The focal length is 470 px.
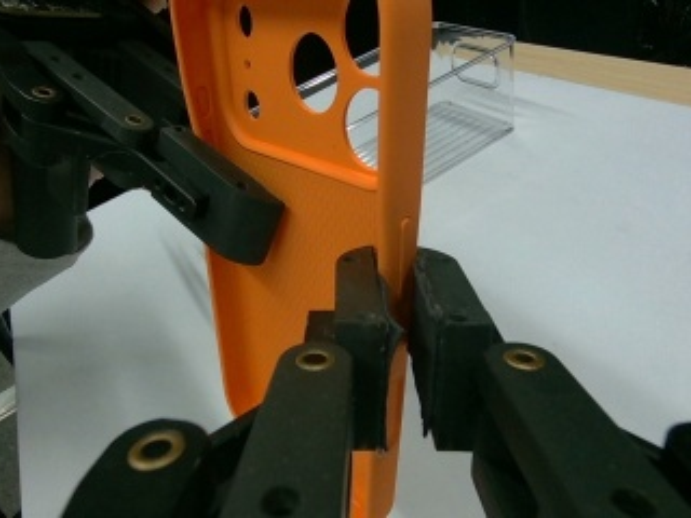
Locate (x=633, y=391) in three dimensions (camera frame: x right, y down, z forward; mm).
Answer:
(127, 59, 203)

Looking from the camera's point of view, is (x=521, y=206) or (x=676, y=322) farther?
(x=521, y=206)

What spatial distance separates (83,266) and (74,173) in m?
0.285

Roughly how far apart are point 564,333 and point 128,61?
22.4cm

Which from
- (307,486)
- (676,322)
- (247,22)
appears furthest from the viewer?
(676,322)

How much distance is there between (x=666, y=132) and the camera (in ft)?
1.075

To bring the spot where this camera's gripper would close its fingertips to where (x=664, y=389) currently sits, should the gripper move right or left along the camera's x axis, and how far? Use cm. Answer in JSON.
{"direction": "right", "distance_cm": 12.8}

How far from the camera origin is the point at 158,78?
15.8 cm

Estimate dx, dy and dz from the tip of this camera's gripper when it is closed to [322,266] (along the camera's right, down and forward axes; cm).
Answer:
(-1.7, -0.4, 1.1)

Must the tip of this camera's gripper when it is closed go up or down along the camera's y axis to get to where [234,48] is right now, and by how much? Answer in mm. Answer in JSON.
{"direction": "up", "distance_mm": 63}

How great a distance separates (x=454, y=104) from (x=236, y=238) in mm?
360

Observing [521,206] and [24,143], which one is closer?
[24,143]

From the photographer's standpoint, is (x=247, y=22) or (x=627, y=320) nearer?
(x=247, y=22)

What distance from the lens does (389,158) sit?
8.0 centimetres

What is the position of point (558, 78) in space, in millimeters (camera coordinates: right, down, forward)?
(194, -165, 423)

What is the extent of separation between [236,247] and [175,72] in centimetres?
7.6

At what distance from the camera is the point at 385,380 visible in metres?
0.075

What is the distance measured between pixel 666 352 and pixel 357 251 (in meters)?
0.186

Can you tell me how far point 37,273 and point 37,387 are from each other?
0.107 m

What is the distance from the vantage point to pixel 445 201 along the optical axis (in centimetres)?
33.5

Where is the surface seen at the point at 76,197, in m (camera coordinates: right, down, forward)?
(-0.090, -0.021, 0.158)

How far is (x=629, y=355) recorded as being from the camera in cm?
21.6

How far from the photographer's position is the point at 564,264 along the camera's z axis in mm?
266

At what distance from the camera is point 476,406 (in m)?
0.076

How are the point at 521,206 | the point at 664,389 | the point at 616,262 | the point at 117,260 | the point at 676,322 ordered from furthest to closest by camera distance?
the point at 117,260
the point at 521,206
the point at 616,262
the point at 676,322
the point at 664,389

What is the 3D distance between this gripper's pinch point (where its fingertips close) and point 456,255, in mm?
191

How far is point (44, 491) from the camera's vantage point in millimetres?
247
